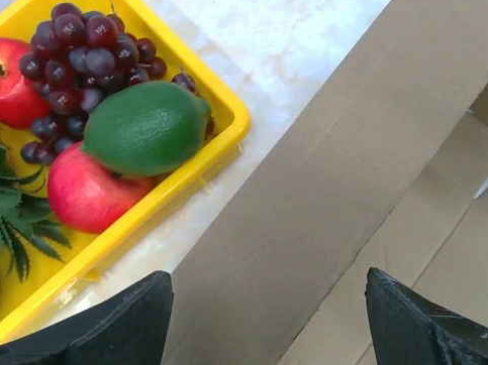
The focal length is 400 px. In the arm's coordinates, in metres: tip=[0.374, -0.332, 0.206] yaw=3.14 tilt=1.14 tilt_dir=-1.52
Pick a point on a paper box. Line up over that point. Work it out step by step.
Paper box: at (263, 268)
Where the gripper would land: (267, 280)
Error right in the image ~ -0.002 m
Error up in the image ~ 0.005 m
Image right, in the arm's axes = (cos(yaw), sin(yaw)) = (cos(3.14), sin(3.14)) = (-1.000, 0.002)
Image up, in the arm's axes = (-sin(yaw), cos(yaw)) = (-0.002, -1.000)
Move = error right * image right + error up * image up = -0.002 * (-1.000, 0.002) + 0.005 * (-0.002, -1.000) = (0.002, -0.005) m
New position = tip + move = (0.374, -0.332) + (0.002, -0.005) = (0.376, -0.337) m
Distance to move = sqrt(0.002**2 + (-0.005)**2) = 0.005 m
Lined up before the move (within 0.02 m)? 0.005 < 0.02, so yes
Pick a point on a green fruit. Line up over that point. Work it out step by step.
Green fruit: at (149, 127)
Where the gripper would land: (267, 280)
Error right in the image ~ -0.088 m
Error up in the image ~ 0.113 m
Image right, in the arm's axes = (cos(yaw), sin(yaw)) = (cos(3.14), sin(3.14)) = (-1.000, 0.002)
Image up, in the arm's axes = (-sin(yaw), cos(yaw)) = (-0.002, -1.000)
Move = error right * image right + error up * image up = -0.088 * (-1.000, 0.002) + 0.113 * (-0.002, -1.000) = (0.088, -0.113) m
New position = tip + move = (0.374, -0.332) + (0.088, -0.113) = (0.462, -0.445) m
Distance to move = sqrt(0.088**2 + (-0.113)**2) = 0.143 m
Lined up before the move (within 0.02 m)? 0.143 >= 0.02, so no
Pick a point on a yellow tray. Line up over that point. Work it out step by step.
Yellow tray: at (24, 305)
Where the gripper would land: (267, 280)
Error right in the image ~ -0.198 m
Error up in the image ~ 0.003 m
Image right, in the arm's axes = (cos(yaw), sin(yaw)) = (cos(3.14), sin(3.14)) = (-1.000, 0.002)
Image up, in the arm's axes = (-sin(yaw), cos(yaw)) = (-0.002, -1.000)
Move = error right * image right + error up * image up = -0.198 * (-1.000, 0.002) + 0.003 * (-0.002, -1.000) = (0.198, -0.003) m
New position = tip + move = (0.374, -0.332) + (0.198, -0.003) = (0.572, -0.335) m
Distance to move = sqrt(0.198**2 + (-0.003)**2) = 0.198 m
Lined up before the move (within 0.02 m)? 0.198 >= 0.02, so no
